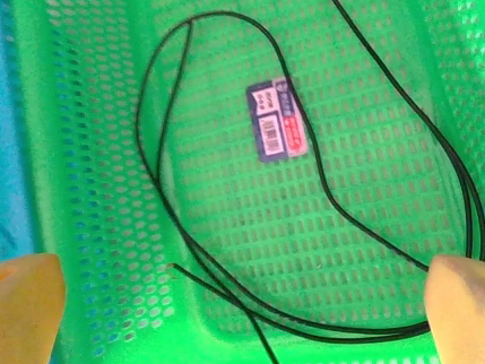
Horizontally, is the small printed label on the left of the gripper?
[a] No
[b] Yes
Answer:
[a] No
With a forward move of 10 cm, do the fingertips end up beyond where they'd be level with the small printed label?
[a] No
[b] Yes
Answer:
[a] No
